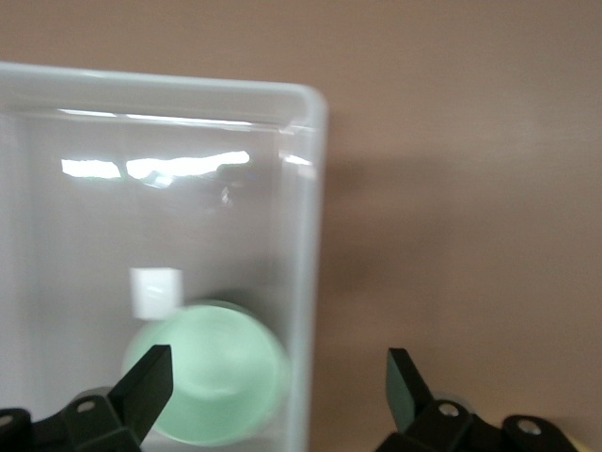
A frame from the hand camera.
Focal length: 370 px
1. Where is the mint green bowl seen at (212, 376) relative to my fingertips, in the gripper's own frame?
Left: 75 mm, down: 87 mm, forward: 163 mm.
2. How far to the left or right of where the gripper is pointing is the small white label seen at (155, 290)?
Left: 121 mm.
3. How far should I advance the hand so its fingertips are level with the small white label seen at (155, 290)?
Around 157 mm.
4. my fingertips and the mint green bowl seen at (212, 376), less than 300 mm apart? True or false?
True.
